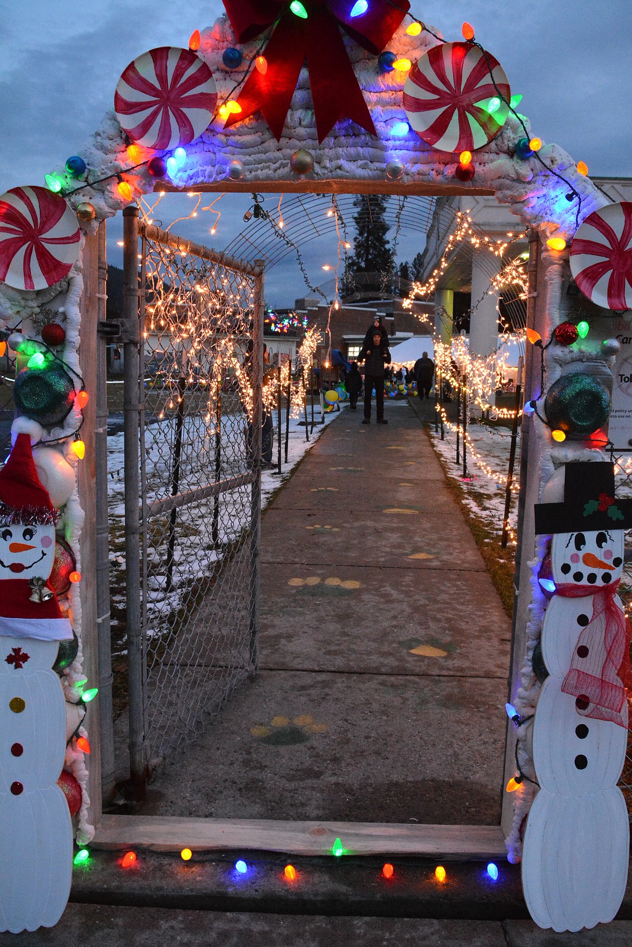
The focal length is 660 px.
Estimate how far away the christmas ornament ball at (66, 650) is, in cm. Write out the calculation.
Edge pixels: (73, 633), (62, 670)
Physical span ≈ 12.2 cm
Span in pixels = √((73 − 62)² + (670 − 633)²) = 39 px
Distance = focal length × physical span / span in pixels = 660 × 12.2 / 39 = 206.5 cm
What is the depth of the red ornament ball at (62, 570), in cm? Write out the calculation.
Edge pixels: (67, 542), (57, 596)
Physical span ≈ 17.4 cm
Span in pixels = √((67 − 57)² + (596 − 542)²) = 55 px
Distance = focal length × physical span / span in pixels = 660 × 17.4 / 55 = 208.8 cm
